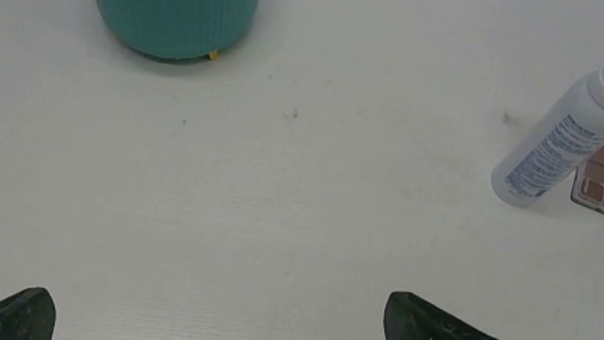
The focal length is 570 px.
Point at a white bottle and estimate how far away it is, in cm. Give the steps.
Pixel: (603, 100)
Endpoints: (553, 105), (597, 149)
Apparent size = √((597 − 553)² + (149 − 105)²) = 62 px
Actual size ≈ 4.1 cm
Distance = focal length × actual size ÷ apparent size = 570 × 4.1 ÷ 62 = 37.7 cm
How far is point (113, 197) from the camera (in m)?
0.451
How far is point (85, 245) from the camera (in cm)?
43.5
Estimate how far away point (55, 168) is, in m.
0.459
